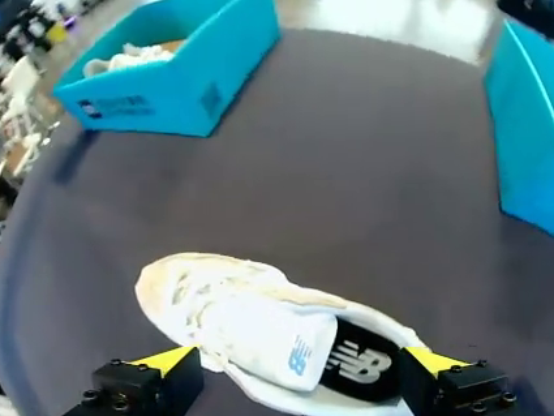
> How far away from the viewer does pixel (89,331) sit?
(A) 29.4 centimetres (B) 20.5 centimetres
(A)
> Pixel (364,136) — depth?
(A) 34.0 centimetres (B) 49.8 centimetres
(A)
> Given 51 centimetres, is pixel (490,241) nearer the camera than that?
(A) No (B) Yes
(B)
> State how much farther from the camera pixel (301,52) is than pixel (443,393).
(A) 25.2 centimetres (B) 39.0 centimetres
(B)
